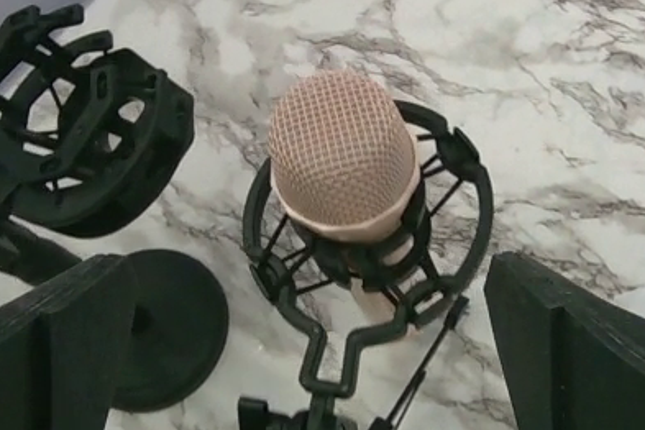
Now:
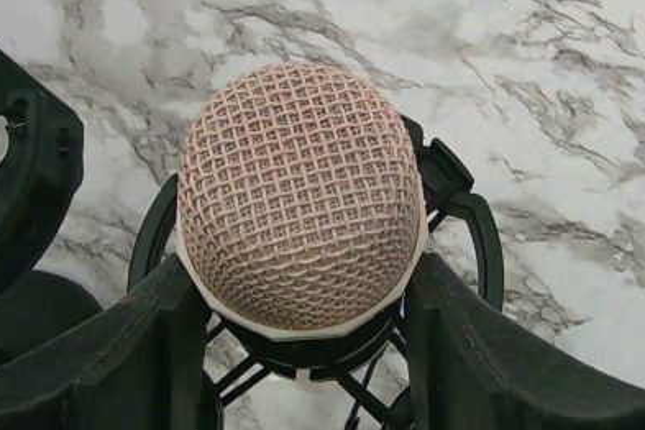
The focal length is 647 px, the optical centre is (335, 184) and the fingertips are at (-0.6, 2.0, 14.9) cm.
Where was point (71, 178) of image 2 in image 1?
[184, 135]
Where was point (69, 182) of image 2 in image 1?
[183, 139]
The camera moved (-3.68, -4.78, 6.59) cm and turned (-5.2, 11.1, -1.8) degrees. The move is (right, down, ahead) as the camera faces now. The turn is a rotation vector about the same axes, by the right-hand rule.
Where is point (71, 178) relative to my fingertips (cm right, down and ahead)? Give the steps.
Match in image 1: (184, 135)
Lens distortion: small
With the camera's turn undone = (184, 135) rotated by (5.2, -11.1, 1.8) degrees = (44, 63)
Parallax in y = 63 - 178 = -115 px
Pixels from centre = 63 - 184 = -121 px
Depth = (focal length * move down - pixels from centre * move ahead) / parallax = (647 * (-4.78) - (-121) * 6.59) / (-115) = (-3092.66 - (-797.39)) / (-115) = -2295.27 / (-115) = 20.0 cm
Right of the camera = (x - centre x) * depth / focal length = (71 - 335) * 20.0 / 647 = -8.2 cm
Down from the camera = (y - centre y) * depth / focal length = (178 - 184) * 20.0 / 647 = -0.2 cm
From the fingertips = (right, down, depth) - fingertips = (-8.2, -0.2, 20.0) - (-0.6, 2.0, 14.9) = (-7.6, -2.2, 5.1) cm
Between the fingers? no
